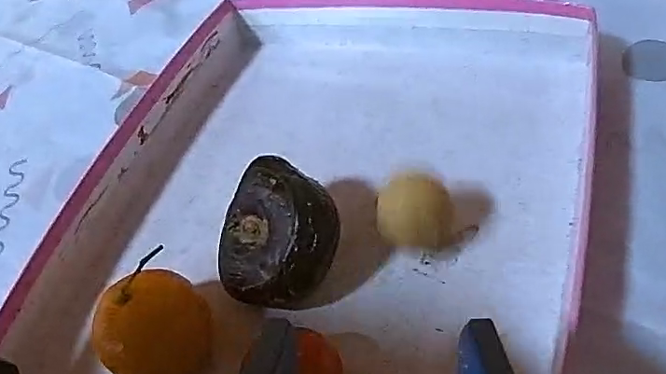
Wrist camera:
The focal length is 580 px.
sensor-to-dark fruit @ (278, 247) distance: 177 mm.
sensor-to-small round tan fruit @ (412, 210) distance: 185 mm.
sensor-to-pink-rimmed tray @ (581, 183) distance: 179 mm.
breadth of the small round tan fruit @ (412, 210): 25 mm.
